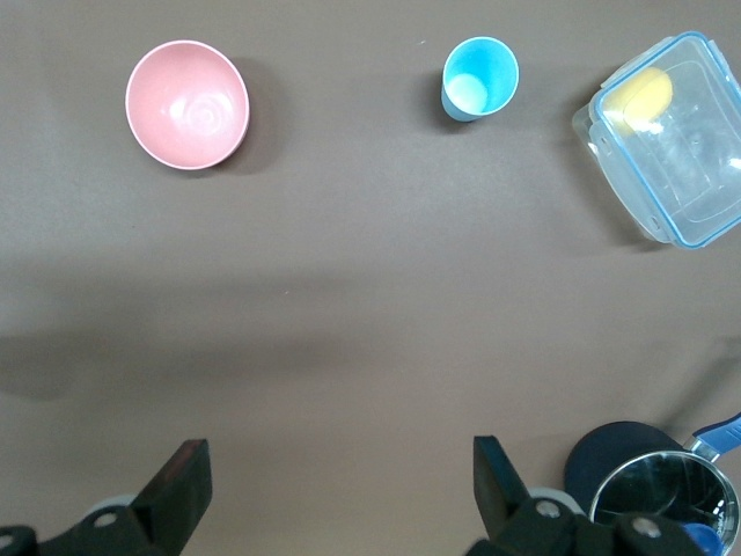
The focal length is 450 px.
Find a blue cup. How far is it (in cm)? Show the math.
Pixel: (482, 70)
Edge pixels: (479, 37), (479, 117)
Span in pixels = 117 - 37 = 80 px
Physical span ≈ 8.8 cm
Distance from the camera = focal length × physical span / span in pixels = 450 × 8.8 / 80 = 49.5 cm
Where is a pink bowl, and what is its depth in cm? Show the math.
Pixel: (186, 93)
Edge pixels: (188, 41), (188, 169)
Span in pixels = 169 - 41 = 128 px
Physical span ≈ 13.7 cm
Distance from the camera = focal length × physical span / span in pixels = 450 × 13.7 / 128 = 48.2 cm
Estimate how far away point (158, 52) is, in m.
0.479
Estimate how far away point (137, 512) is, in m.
0.112
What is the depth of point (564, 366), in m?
0.574
